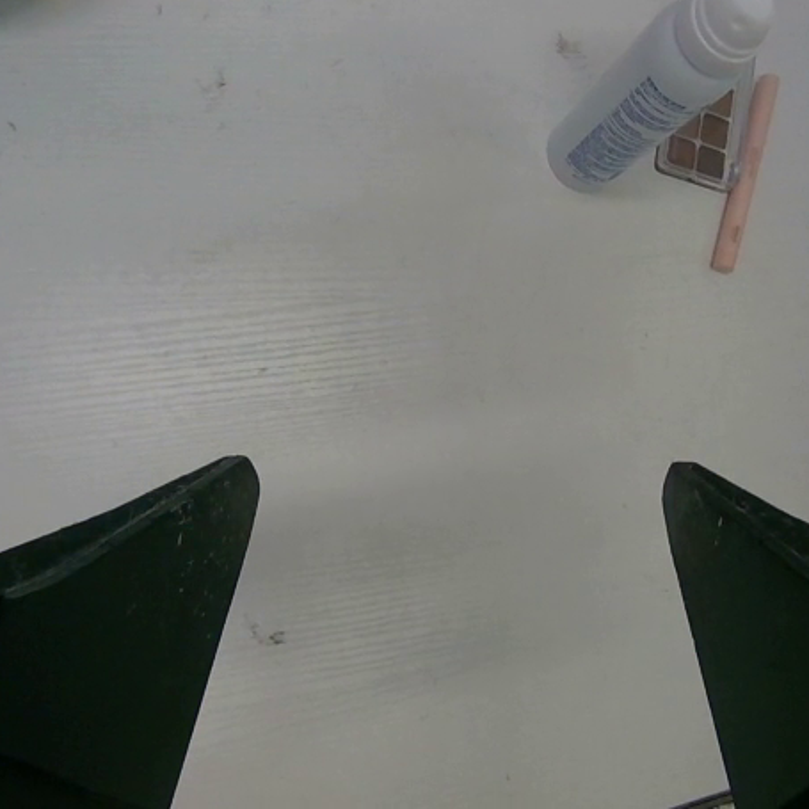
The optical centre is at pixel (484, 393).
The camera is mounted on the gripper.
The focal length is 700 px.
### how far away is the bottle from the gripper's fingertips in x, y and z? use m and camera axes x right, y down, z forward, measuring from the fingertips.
[0.084, -0.147, 0.119]

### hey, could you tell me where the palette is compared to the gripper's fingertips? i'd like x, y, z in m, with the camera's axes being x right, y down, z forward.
[0.133, -0.158, 0.263]

